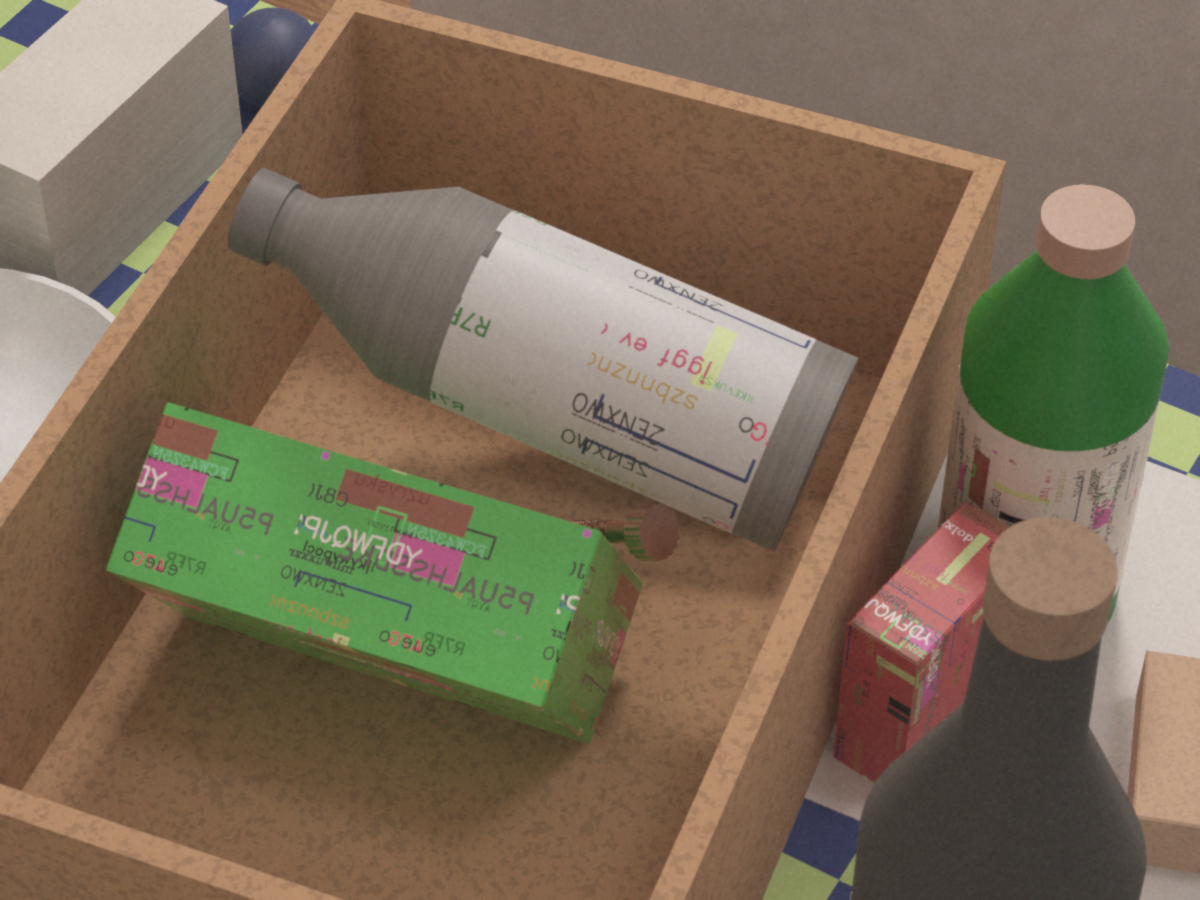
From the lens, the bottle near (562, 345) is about 37.3 inches away.
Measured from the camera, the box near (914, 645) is 38.1 inches away.
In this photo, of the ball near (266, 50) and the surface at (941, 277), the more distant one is the ball near (266, 50).
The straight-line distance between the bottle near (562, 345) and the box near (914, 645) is 6.0 inches.
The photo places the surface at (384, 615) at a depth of 38.0 inches.
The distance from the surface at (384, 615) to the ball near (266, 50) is 13.6 inches.
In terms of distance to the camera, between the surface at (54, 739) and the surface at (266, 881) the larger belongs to the surface at (54, 739).
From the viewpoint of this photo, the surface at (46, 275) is 45.6 inches away.
